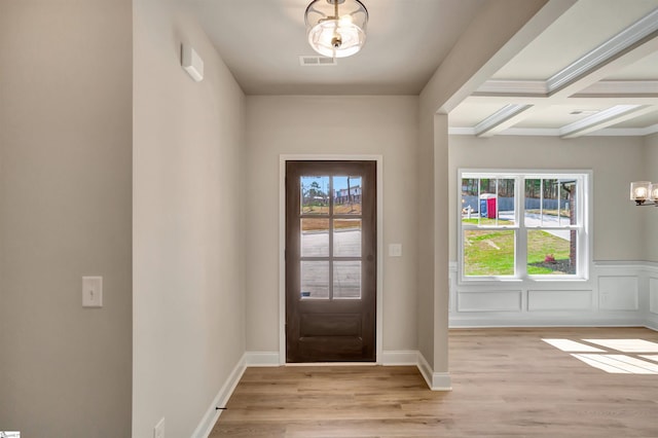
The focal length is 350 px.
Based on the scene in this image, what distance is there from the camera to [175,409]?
1.90m

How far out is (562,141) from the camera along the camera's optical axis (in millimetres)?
4914

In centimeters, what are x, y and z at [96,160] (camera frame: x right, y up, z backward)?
(-96, 24, -144)

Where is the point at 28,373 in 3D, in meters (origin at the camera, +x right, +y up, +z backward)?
(-1.22, -0.63, -1.42)

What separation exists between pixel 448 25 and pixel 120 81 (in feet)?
6.47

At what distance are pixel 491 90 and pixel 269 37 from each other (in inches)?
82.6

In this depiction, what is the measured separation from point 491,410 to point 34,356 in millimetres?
2883

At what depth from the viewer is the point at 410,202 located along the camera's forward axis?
358cm

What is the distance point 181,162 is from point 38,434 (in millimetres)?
1367

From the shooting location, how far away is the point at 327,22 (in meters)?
1.69

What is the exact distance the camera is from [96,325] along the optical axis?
4.72 feet

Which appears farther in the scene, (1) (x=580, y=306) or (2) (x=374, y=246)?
(1) (x=580, y=306)

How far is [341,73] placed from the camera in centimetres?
302

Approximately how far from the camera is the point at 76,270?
1.44m

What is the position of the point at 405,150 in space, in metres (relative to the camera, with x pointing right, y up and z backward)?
(0.78, 0.70, -3.58)

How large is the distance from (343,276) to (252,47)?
220 centimetres

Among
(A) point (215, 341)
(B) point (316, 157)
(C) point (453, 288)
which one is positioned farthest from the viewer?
(C) point (453, 288)

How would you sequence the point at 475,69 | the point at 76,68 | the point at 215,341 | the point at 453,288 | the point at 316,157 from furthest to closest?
the point at 453,288
the point at 316,157
the point at 215,341
the point at 475,69
the point at 76,68

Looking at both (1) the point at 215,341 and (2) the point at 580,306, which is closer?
(1) the point at 215,341

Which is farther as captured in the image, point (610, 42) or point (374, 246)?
point (374, 246)

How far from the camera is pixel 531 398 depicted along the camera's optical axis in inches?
113

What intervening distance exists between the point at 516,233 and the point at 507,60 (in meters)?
3.64

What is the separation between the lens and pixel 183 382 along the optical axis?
2.02 metres
